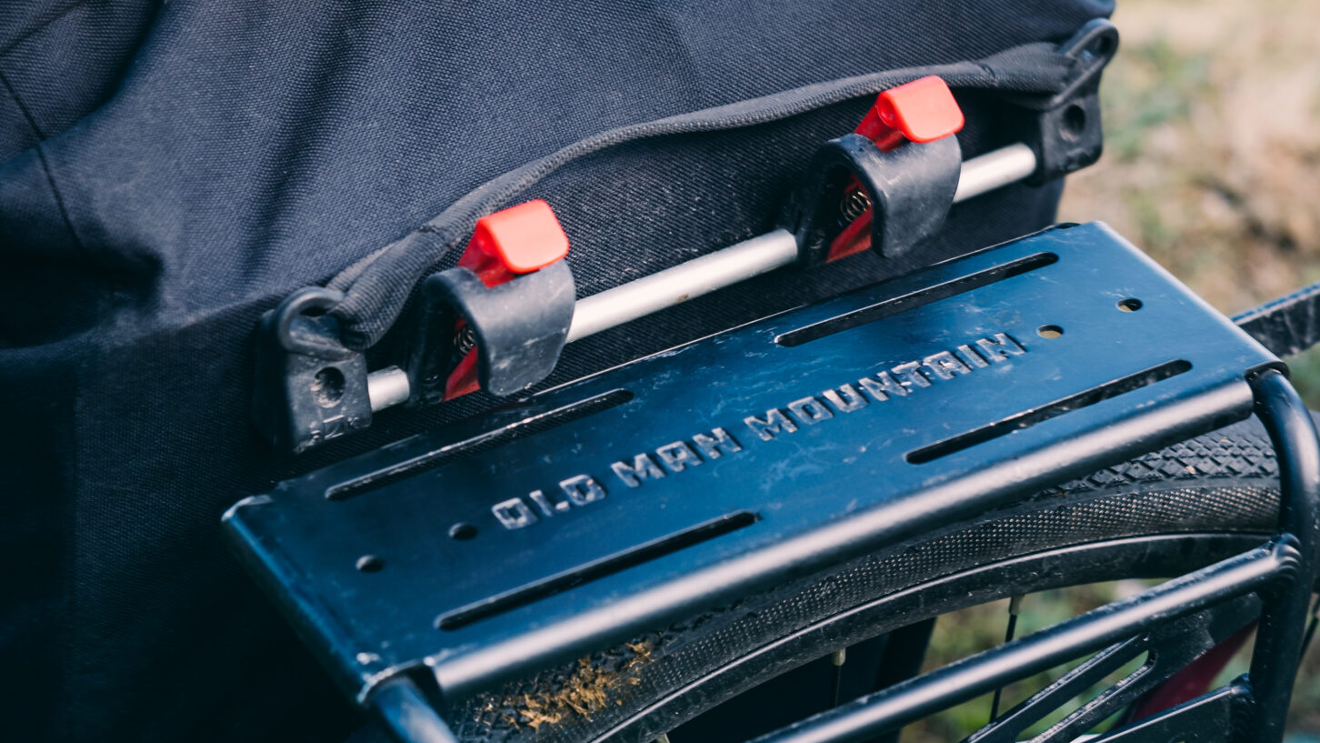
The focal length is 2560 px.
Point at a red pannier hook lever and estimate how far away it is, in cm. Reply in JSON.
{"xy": [501, 264], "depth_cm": 69.5}
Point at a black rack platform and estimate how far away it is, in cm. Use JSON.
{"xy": [738, 456], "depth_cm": 72.6}
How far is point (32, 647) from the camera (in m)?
0.736
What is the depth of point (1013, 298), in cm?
78.7
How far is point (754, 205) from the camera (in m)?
0.790
